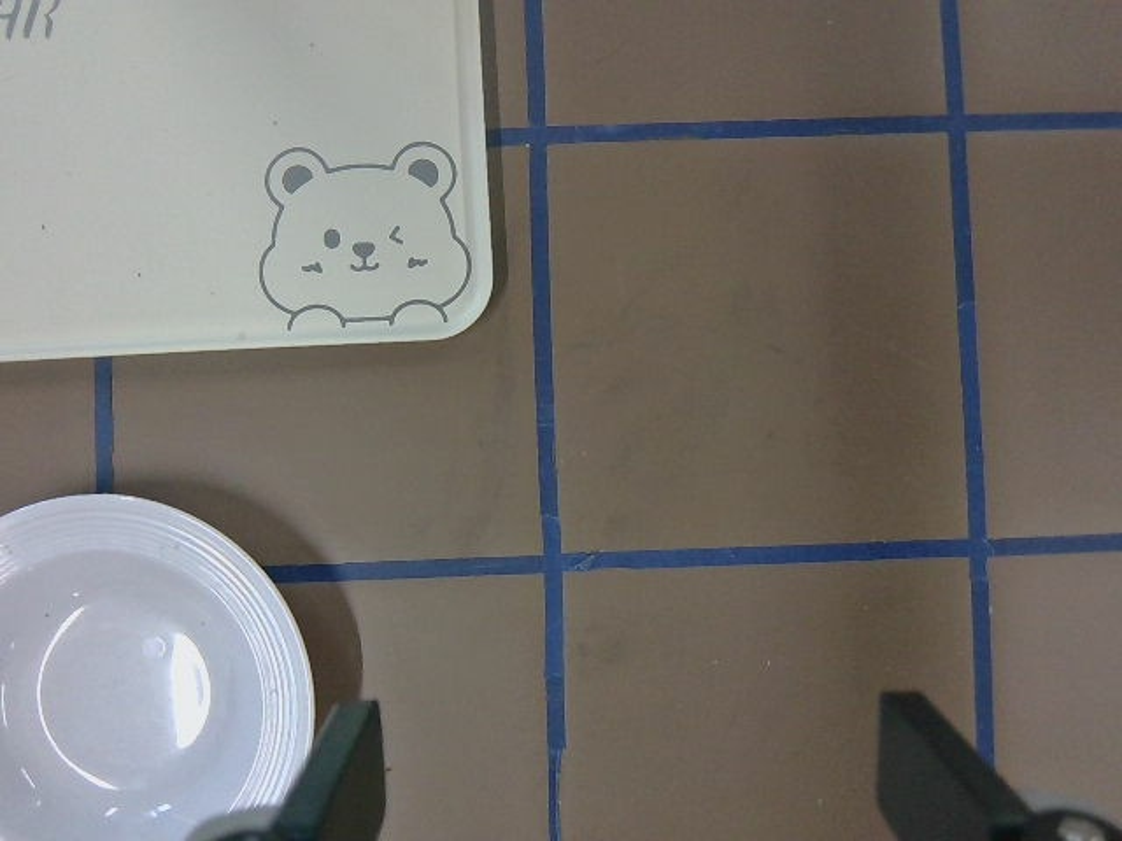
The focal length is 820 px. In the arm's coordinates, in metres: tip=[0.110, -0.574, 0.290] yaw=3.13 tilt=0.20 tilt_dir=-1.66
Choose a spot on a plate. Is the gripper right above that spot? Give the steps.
Plate: at (158, 705)
Where the gripper would land: (581, 569)
Gap right in the picture ≈ -0.232 m
Gap up in the picture ≈ -0.069 m
Picture right, in the arm's axes = (cos(yaw), sin(yaw)) = (cos(3.13), sin(3.13)) = (-1.000, 0.012)
Picture up, in the arm's axes = (-sin(yaw), cos(yaw)) = (-0.012, -1.000)
Move = gap right × picture right + gap up × picture up = -0.232 × (-1.000, 0.012) + (-0.069) × (-0.012, -1.000) = (0.233, 0.066) m
Target = tip + move = (0.110, -0.574) + (0.233, 0.066) = (0.343, -0.508) m
Distance to move = √(0.233² + 0.066²) = 0.242 m
Lined up (within 0.02 m)? 0.242 ≥ 0.02, so no
